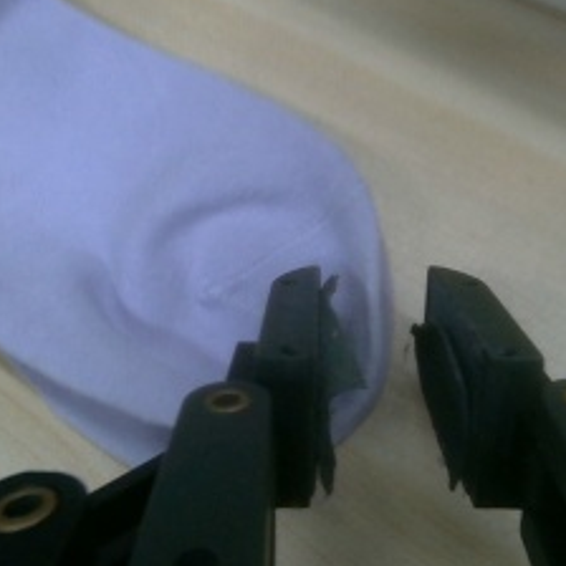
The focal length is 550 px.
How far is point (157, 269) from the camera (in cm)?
11.2
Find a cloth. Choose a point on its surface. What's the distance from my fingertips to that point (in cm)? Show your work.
Where the fingertips would meet: at (366, 304), depth ~ 11.2 cm
Cloth: at (84, 190), depth ~ 12.5 cm
Forward = object depth - fingertip depth = 12.5 - 11.2 = 1.3 cm
Right of the fingertips ~ -6.3 cm
Down from the fingertips ~ -2.5 cm
Total distance = sqrt(forward**2 + right**2 + down**2) = sqrt(1.3**2 + (-6.3)**2 + (-2.5)**2) = 6.9 cm
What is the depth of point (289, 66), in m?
0.145
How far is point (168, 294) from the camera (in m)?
0.110
